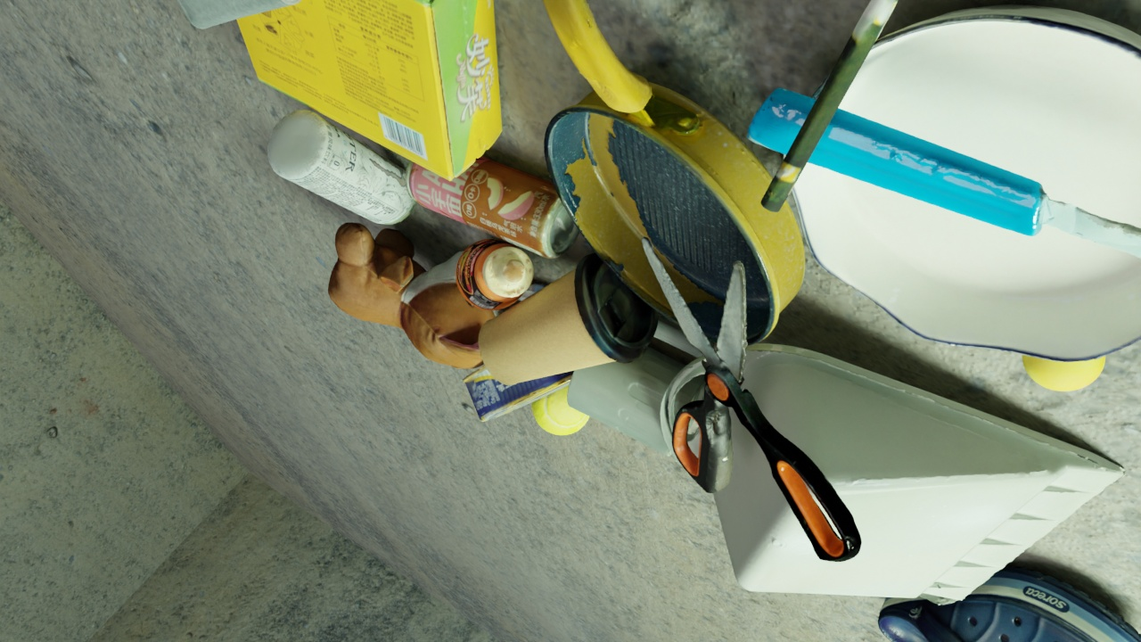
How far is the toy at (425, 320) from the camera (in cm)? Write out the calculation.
Endpoints: (336, 231), (492, 317)
Actual size: about 18.0 cm
Size in pixels = sqrt((492 - 336)^2 + (317 - 231)^2) = 178 px
Focal length: about 820 px
Distance = focal length * actual size / size in pixels = 820 * 18.0 / 178 = 82.9 cm
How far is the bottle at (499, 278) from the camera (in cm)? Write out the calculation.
Endpoints: (455, 274), (533, 274)
Actual size: about 6.7 cm
Size in pixels = 533 - 455 = 78 px
Distance = focal length * actual size / size in pixels = 820 * 6.7 / 78 = 70.4 cm
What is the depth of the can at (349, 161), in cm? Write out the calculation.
Endpoints: (272, 132), (414, 203)
Actual size: about 13.8 cm
Size in pixels = sqrt((414 - 272)^2 + (203 - 132)^2) = 159 px
Distance = focal length * actual size / size in pixels = 820 * 13.8 / 159 = 71.2 cm
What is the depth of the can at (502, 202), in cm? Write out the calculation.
Endpoints: (406, 166), (577, 237)
Actual size: about 15.1 cm
Size in pixels = sqrt((577 - 406)^2 + (237 - 166)^2) = 185 px
Distance = focal length * actual size / size in pixels = 820 * 15.1 / 185 = 66.9 cm
